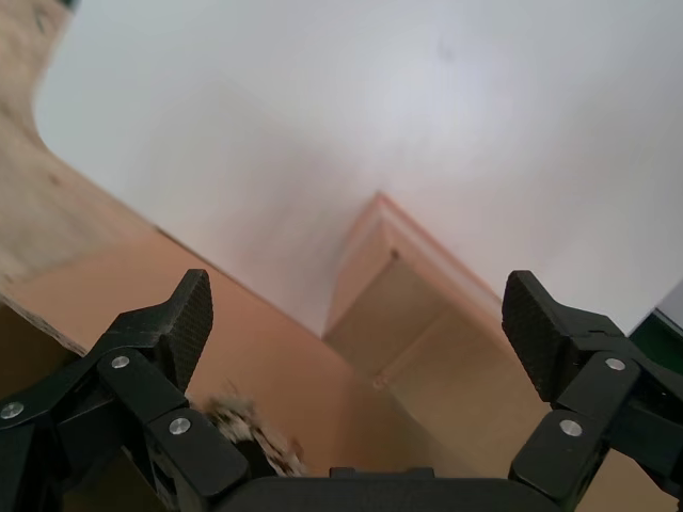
What's the z-distance of point (521, 319) from the camera? Use cm.
14.8cm, roughly.
What's the z-distance of point (86, 341) from the camera? Use cm.
26.1cm, roughly.
What's the z-distance of point (366, 110) from the camera? Use cm.
42.0cm, roughly.
What's the z-distance of point (457, 347) from the camera? Use cm.
21.1cm, roughly.
What's the z-distance of point (290, 396) from the camera? Use cm.
34.5cm, roughly.
